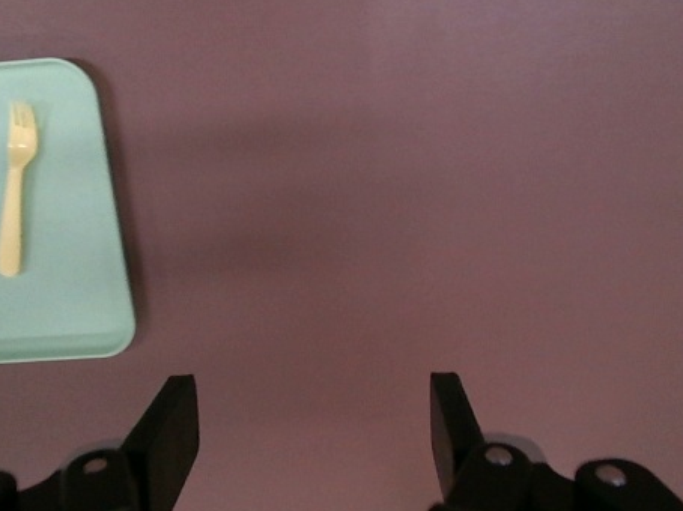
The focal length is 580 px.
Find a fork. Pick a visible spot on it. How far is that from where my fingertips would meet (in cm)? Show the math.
Where the fingertips would meet: pixel (313, 397), depth ≈ 16.4 cm
Fork: pixel (21, 142), depth ≈ 48.6 cm
Ahead = object depth - fingertip depth = 48.6 - 16.4 = 32.2 cm
Right of the fingertips ≈ -26.6 cm
Down from the fingertips ≈ -9.7 cm
Distance = sqrt(ahead^2 + right^2 + down^2) = sqrt(32.2^2 + (-26.6)^2 + (-9.7)^2) = 42.9 cm
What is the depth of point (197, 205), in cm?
50.0
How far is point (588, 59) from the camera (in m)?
0.461
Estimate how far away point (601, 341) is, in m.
0.516
